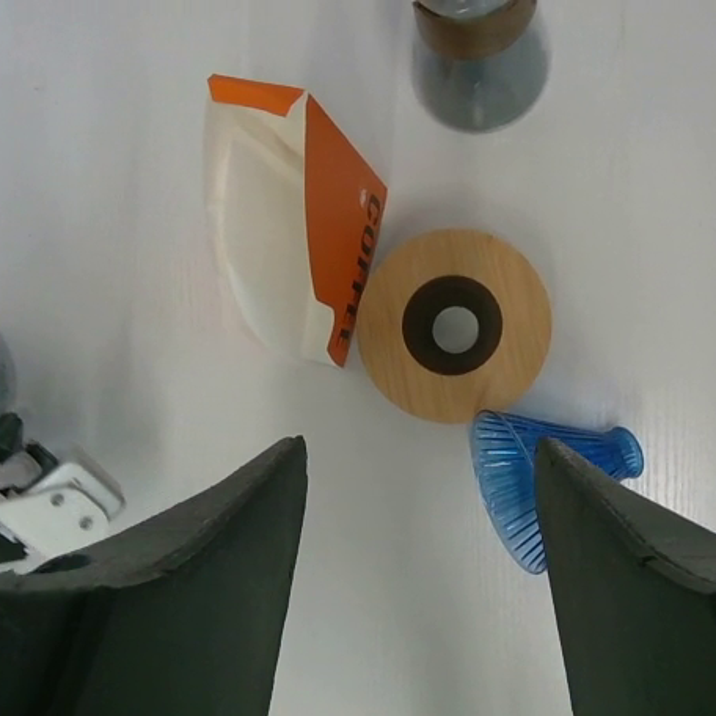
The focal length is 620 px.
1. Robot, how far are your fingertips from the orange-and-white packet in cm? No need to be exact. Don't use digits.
Twenty-two centimetres
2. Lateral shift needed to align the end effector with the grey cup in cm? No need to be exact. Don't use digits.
Right by three centimetres
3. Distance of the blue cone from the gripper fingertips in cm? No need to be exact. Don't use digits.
Twenty-four centimetres
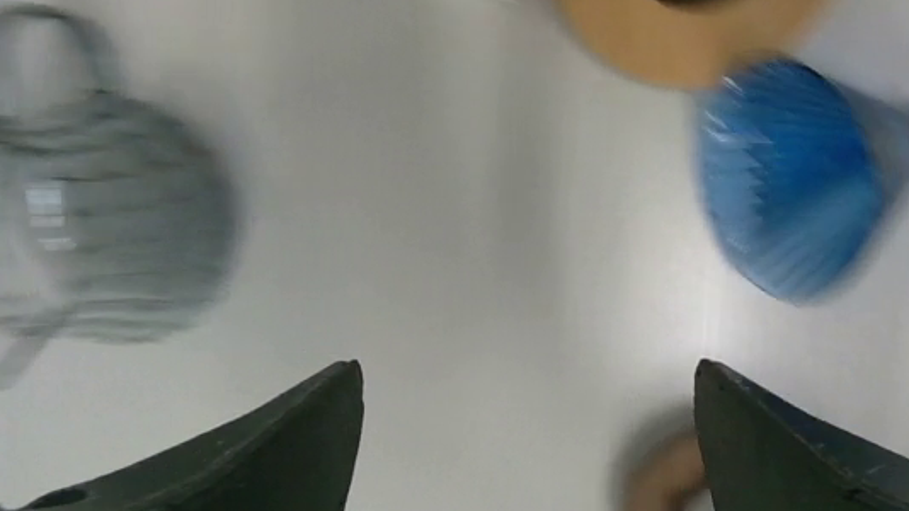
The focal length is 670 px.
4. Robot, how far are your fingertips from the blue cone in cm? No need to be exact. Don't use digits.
Eighteen centimetres
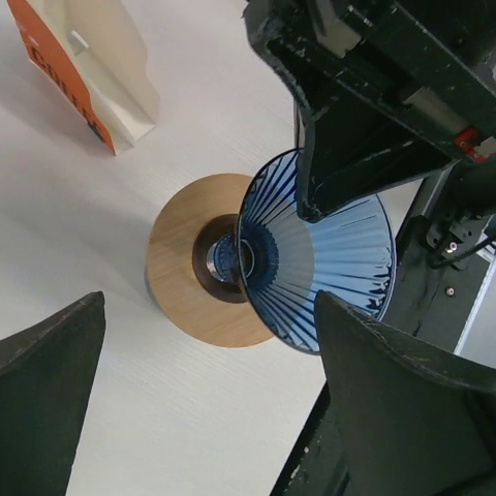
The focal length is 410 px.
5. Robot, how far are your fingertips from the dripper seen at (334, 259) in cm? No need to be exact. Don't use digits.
Ten centimetres
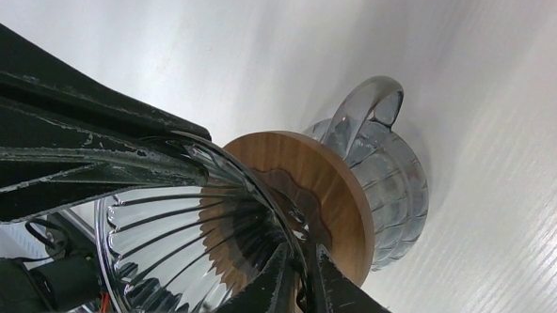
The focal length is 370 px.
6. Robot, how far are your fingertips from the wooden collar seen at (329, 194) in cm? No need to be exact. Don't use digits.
Three centimetres
